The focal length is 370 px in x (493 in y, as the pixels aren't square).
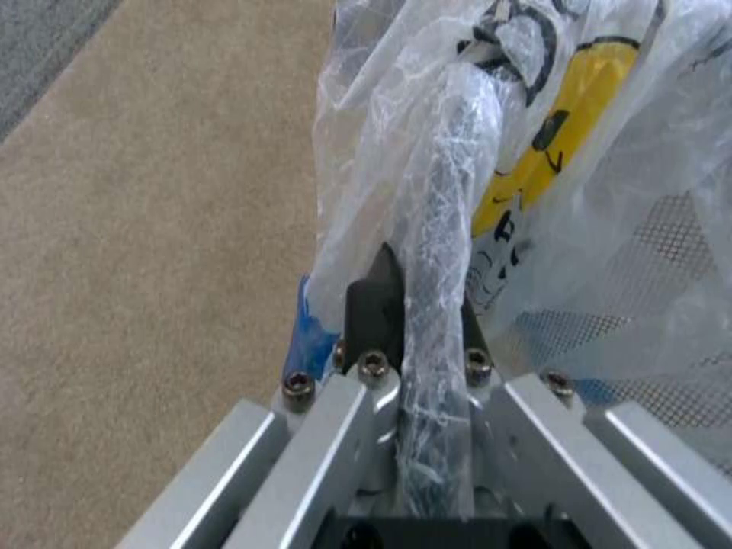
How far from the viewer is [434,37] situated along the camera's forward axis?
10.9 cm

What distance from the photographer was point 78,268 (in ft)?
1.267

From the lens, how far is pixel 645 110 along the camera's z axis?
0.513ft

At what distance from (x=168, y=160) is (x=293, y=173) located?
0.147m

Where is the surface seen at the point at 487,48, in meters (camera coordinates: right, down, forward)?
(0.033, -0.046, 0.099)

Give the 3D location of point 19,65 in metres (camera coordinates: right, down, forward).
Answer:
(-0.433, -0.198, 0.462)

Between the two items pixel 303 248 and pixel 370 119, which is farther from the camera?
pixel 303 248

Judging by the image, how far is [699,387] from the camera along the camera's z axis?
18.6 cm

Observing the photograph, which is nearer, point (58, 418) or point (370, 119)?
point (370, 119)

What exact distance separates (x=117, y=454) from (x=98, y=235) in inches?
6.98

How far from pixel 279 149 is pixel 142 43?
8.61 inches

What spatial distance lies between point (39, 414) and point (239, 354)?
18.1 cm

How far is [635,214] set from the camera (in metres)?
0.184

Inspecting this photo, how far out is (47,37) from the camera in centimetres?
47.9

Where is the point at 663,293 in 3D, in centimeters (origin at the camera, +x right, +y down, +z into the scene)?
(15.2, 0.6, 18.9)

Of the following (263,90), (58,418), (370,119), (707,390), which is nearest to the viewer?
(370,119)

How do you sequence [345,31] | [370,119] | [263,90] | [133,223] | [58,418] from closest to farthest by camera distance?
[370,119] < [345,31] < [58,418] < [133,223] < [263,90]

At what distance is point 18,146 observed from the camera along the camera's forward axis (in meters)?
0.420

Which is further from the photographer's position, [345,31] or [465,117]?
[345,31]

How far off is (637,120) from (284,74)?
1.426 feet

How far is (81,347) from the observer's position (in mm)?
363

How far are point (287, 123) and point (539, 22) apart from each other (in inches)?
16.35

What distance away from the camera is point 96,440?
0.341 m
